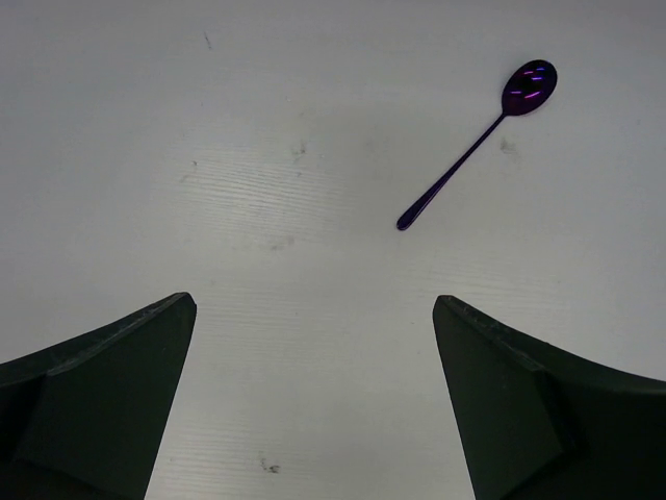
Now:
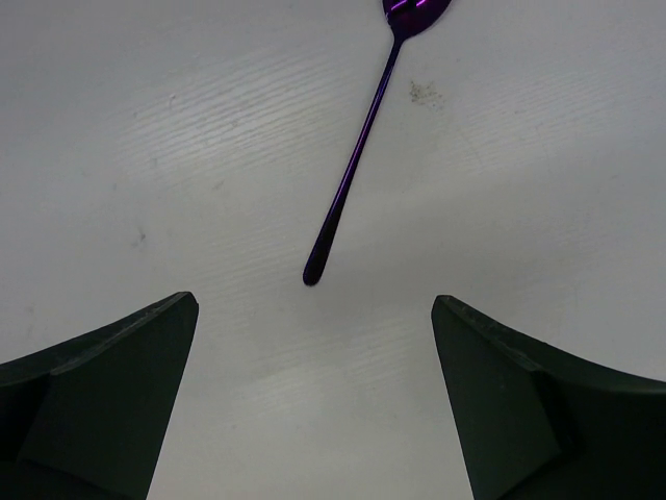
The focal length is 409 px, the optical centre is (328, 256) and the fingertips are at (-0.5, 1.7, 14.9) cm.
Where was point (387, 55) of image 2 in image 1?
[494, 120]
